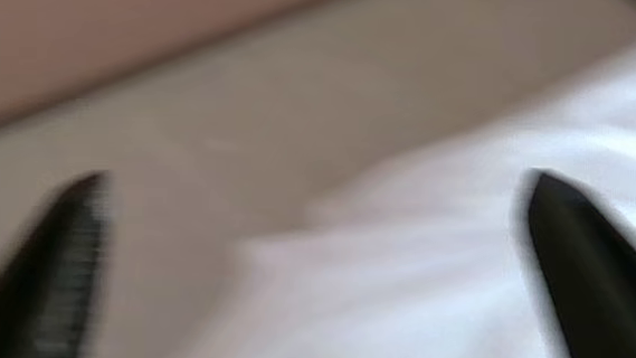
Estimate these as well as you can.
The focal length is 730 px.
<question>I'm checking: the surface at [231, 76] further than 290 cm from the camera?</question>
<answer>no</answer>
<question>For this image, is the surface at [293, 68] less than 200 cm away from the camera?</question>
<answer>yes</answer>
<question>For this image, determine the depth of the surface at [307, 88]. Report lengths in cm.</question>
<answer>Its depth is about 150.3 cm.</answer>
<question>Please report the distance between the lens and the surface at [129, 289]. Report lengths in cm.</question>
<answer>Roughly 105.7 cm from the viewpoint.</answer>
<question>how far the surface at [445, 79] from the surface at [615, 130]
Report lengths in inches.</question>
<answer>Roughly 40.2 in.</answer>
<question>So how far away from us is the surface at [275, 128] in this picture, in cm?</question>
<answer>139.4 cm.</answer>
